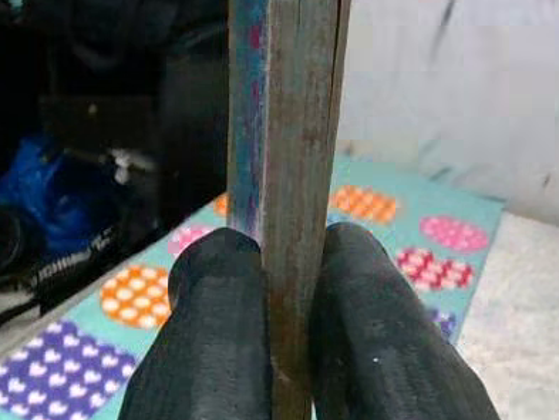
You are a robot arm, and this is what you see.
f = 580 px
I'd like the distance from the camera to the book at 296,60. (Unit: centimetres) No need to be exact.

The book at 296,60 appears at a camera distance of 8 centimetres.

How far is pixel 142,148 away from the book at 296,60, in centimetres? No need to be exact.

Taking depth into account, pixel 142,148 and the book at 296,60 are 113 centimetres apart.

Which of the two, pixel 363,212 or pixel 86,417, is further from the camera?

Measured from the camera, the farther of pixel 363,212 and pixel 86,417 is pixel 363,212.

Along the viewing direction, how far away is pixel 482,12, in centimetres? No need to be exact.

Judging by eye, pixel 482,12 is 118 centimetres from the camera.

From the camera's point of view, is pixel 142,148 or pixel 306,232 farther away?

Given pixel 306,232 and pixel 142,148, the farther one from the lens is pixel 142,148.

